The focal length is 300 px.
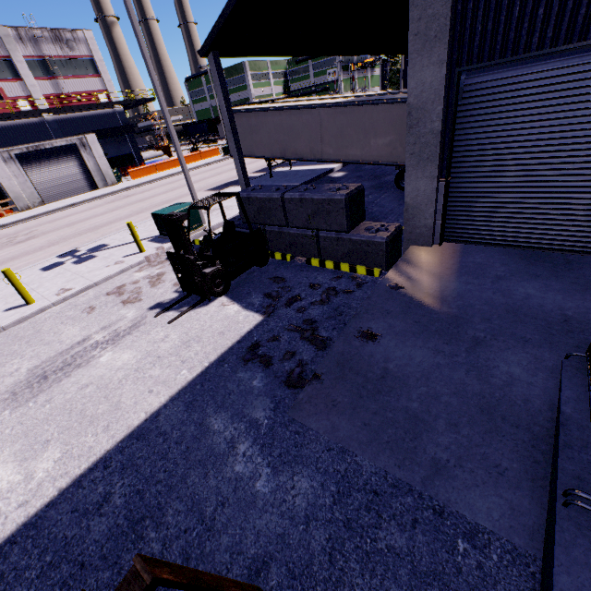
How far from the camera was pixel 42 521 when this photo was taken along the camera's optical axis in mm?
3695

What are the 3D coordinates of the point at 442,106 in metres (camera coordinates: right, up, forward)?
(2.83, 3.63, 5.68)

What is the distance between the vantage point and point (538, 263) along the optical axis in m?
5.89

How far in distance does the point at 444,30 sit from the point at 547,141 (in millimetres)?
2677

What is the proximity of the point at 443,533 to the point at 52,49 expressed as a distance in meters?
48.9

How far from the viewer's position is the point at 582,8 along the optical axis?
4.29 meters

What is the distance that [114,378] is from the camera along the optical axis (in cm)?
573

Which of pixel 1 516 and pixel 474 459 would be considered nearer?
pixel 474 459

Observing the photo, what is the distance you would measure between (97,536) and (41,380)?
4.03 m

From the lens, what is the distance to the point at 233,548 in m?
3.13

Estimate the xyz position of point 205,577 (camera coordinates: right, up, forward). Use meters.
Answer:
(-0.62, -1.95, 2.04)

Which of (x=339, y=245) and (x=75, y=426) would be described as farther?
(x=339, y=245)

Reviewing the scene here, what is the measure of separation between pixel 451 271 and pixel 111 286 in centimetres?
973

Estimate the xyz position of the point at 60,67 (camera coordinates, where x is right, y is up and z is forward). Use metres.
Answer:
(-25.77, 24.96, 32.41)

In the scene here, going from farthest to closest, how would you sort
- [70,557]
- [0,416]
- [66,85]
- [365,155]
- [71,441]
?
1. [66,85]
2. [365,155]
3. [0,416]
4. [71,441]
5. [70,557]

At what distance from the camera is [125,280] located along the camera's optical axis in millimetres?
9719

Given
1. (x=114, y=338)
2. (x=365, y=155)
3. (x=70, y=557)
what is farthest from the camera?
(x=365, y=155)

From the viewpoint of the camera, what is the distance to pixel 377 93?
1794cm

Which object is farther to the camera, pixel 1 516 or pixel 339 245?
pixel 339 245

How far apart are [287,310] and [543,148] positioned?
18.9 ft

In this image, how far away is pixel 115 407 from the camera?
5.08 meters

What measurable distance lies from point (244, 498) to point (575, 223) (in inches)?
293

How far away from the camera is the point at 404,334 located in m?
4.94
